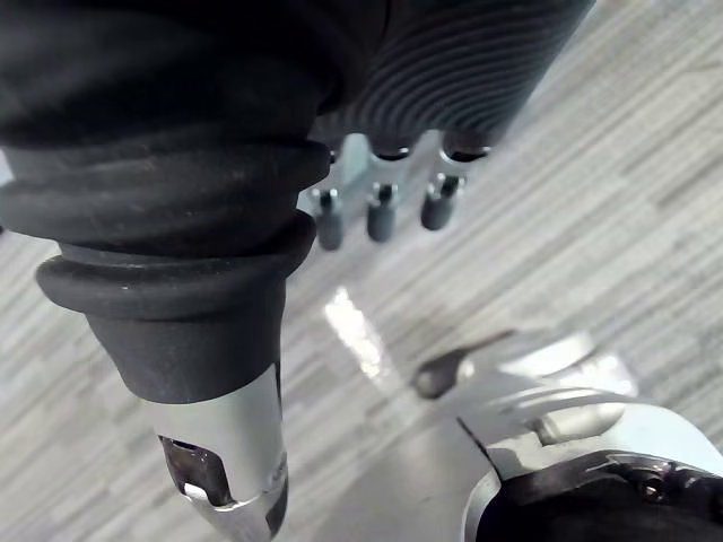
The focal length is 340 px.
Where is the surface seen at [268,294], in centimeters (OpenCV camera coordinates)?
(-1.6, 0.2, 6.5)

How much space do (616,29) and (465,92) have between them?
0.74 meters

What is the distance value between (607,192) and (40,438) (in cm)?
132.7

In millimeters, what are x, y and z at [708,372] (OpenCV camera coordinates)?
(519, 127, 485)

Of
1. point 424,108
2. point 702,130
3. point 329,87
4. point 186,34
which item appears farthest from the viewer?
point 702,130

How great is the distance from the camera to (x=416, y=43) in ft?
0.24

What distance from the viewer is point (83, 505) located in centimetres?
77.8

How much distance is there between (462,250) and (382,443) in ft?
1.22

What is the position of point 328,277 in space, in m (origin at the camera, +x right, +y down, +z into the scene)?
(-0.046, -0.014, 0.670)

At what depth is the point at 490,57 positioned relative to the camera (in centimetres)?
8.0

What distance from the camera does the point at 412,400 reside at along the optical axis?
23.71 inches

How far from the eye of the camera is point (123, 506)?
74.3cm

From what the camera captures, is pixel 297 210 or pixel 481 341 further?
pixel 481 341

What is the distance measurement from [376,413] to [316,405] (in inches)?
4.58

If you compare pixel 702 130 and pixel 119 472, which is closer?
pixel 702 130

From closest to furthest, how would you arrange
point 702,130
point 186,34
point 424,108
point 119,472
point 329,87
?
point 186,34
point 329,87
point 424,108
point 702,130
point 119,472

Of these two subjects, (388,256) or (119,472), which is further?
(119,472)

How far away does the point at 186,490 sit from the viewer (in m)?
0.08

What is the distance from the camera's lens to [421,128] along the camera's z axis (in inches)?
3.77

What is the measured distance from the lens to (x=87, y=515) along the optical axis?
771 millimetres

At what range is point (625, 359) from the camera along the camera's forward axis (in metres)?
0.52

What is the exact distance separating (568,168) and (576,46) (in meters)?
0.22
